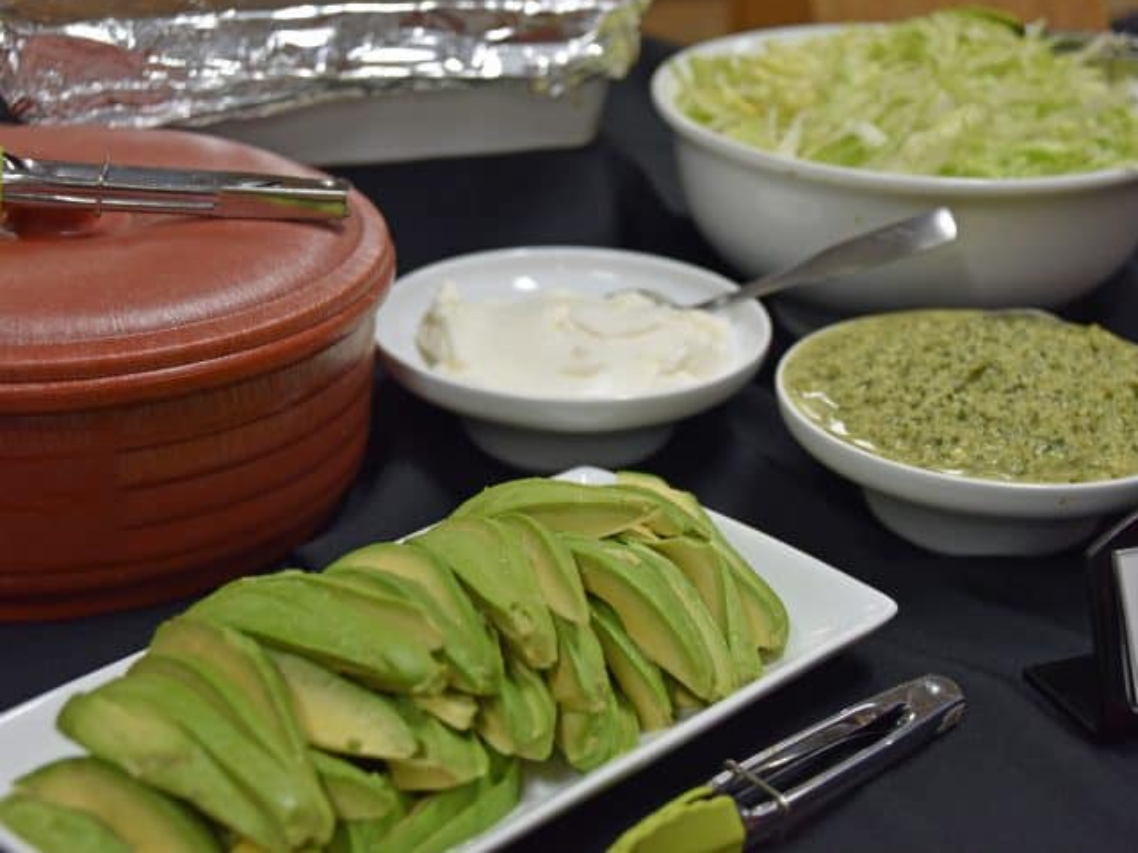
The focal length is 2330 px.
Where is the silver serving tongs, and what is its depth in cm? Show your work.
Pixel: (827, 736)
Opposite edges: (738, 802), (962, 691)
Size in pixels = sqrt((962 - 738)^2 + (802 - 691)^2) = 250 px
True size: about 8.6 cm
Depth = focal length * true size / size in pixels = 2330 * 8.6 / 250 = 80.2 cm
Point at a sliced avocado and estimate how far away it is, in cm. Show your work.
Pixel: (332, 627)
Opposite edges: (214, 592), (444, 666)
Size in pixels = sqrt((444 - 214)^2 + (666 - 592)^2) = 242 px
True size: about 7.7 cm
Depth = focal length * true size / size in pixels = 2330 * 7.7 / 242 = 74.1 cm
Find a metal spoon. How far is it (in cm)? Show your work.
Pixel: (839, 257)
Opposite edges: (625, 289), (953, 225)
Size in pixels = sqrt((953 - 625)^2 + (289 - 225)^2) = 334 px
True size: about 14.6 cm
Depth = focal length * true size / size in pixels = 2330 * 14.6 / 334 = 101.9 cm
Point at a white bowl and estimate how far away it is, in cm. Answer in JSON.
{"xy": [855, 202], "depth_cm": 105.7}
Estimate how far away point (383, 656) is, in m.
0.732
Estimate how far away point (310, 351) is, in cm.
87.1
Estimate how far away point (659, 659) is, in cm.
79.0
